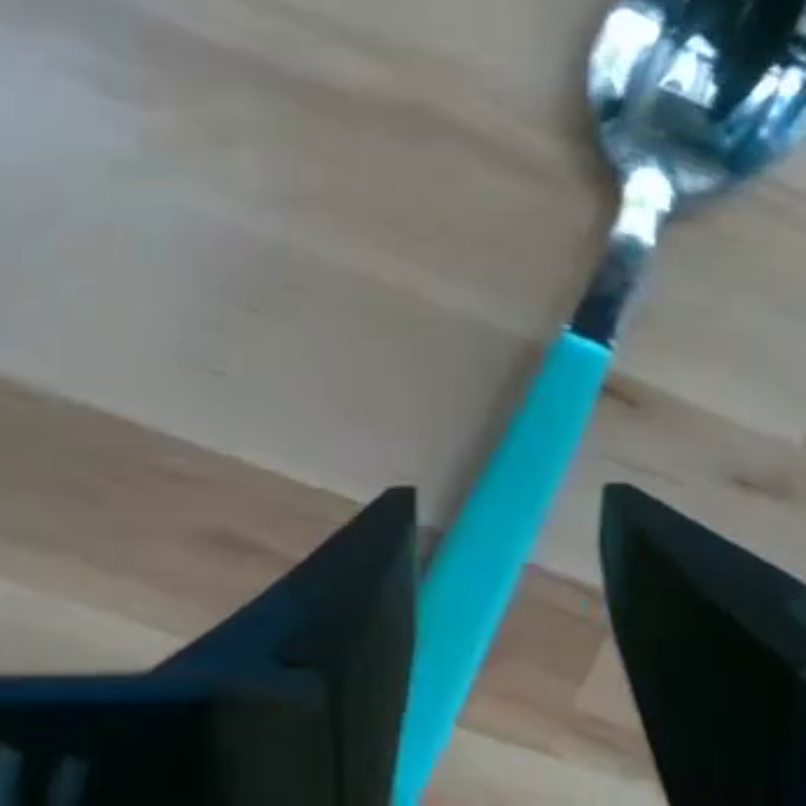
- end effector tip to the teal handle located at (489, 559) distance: 0.04 m.
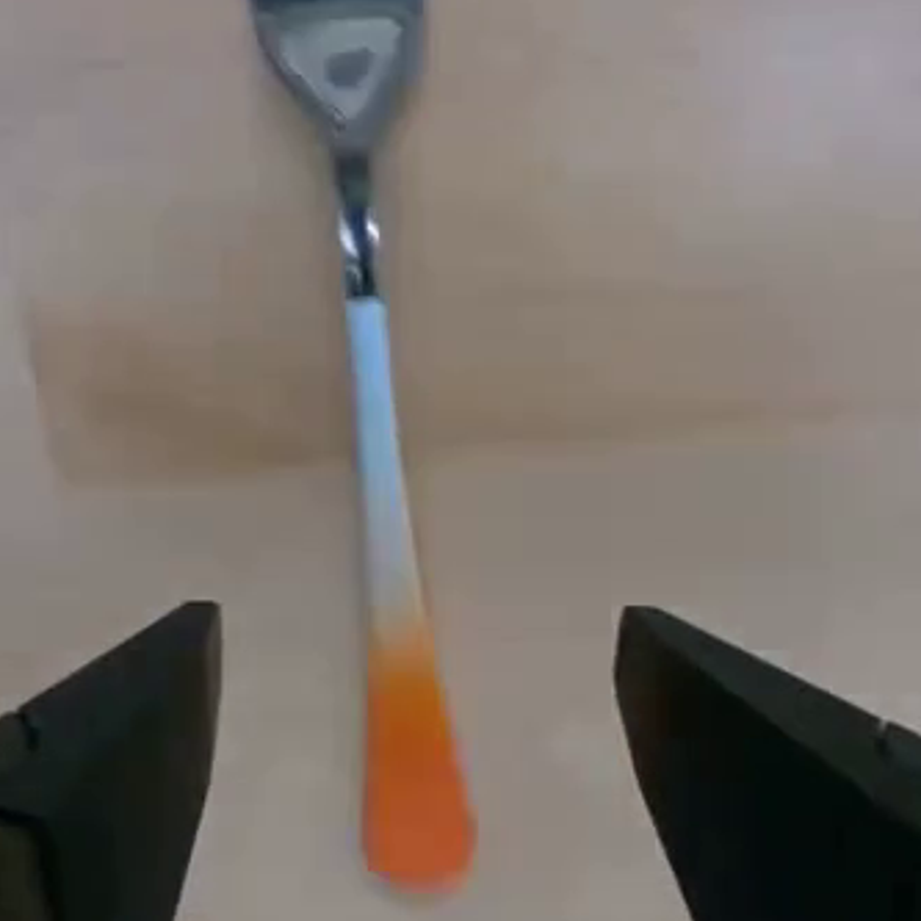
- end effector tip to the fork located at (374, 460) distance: 0.04 m.
